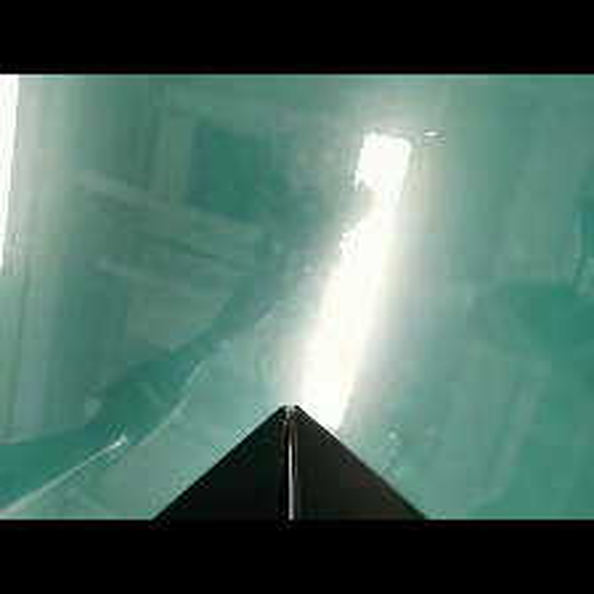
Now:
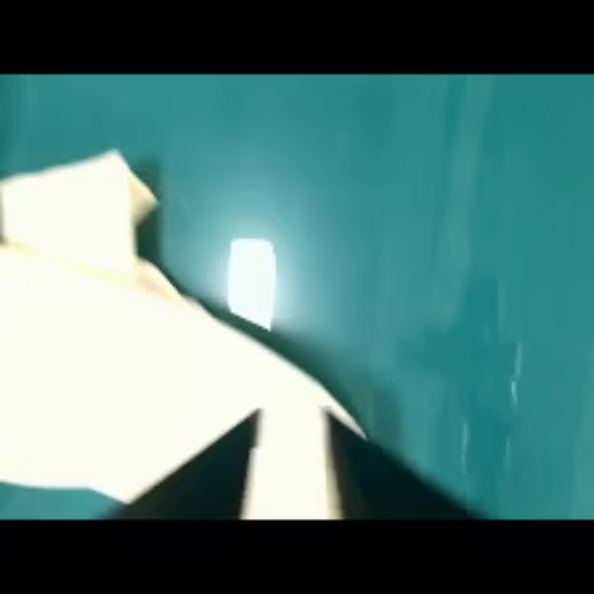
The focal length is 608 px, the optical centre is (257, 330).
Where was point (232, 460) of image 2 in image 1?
on the gripper
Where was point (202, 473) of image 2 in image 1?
on the gripper
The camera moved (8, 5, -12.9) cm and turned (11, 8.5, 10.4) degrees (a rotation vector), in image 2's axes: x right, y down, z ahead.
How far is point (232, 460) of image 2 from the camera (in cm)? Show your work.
Match in image 1: it moves with the camera, so can't triangulate
Depth by eye ≈ 13.3 cm
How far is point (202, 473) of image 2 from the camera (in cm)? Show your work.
Match in image 1: it moves with the camera, so can't triangulate
Depth by eye ≈ 12.5 cm
